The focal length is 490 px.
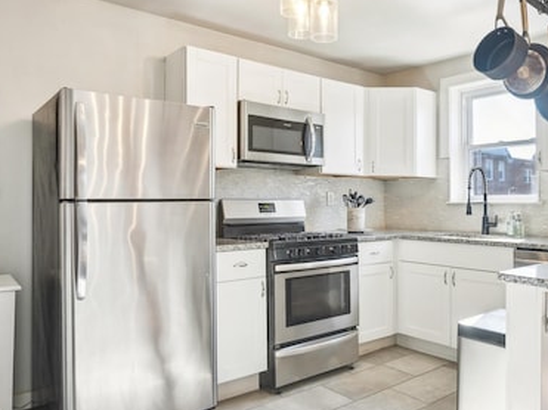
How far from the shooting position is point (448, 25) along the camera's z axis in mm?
3370

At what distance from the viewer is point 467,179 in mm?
4120

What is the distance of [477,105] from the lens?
4.10 meters

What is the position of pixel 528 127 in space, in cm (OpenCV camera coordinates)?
(196, -60, 372)

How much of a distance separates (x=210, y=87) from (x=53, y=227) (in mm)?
1329

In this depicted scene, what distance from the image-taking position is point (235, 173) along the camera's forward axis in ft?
11.9

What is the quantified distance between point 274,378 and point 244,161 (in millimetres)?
1426

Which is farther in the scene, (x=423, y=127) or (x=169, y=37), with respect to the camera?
(x=423, y=127)

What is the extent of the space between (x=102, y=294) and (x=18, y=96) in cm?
129

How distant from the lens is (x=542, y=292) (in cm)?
163

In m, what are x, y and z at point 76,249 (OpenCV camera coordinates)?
(-0.90, 0.21, 2.27)

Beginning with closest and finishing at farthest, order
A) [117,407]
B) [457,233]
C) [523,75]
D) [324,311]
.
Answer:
[523,75] < [117,407] < [324,311] < [457,233]

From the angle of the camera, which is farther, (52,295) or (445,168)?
(445,168)

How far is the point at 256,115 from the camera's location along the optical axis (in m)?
3.33

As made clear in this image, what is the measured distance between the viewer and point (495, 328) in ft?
6.34

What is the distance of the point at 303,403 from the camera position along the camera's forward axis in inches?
113

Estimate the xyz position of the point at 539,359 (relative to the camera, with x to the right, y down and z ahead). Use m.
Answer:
(0.90, 0.52, 1.62)

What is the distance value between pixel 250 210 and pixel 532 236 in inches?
82.4

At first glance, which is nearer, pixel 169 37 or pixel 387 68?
pixel 169 37

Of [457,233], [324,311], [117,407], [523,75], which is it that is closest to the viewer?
[523,75]

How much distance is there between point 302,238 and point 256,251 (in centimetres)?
36

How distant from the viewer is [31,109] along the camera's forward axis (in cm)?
285

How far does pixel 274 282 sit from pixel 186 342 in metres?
0.71
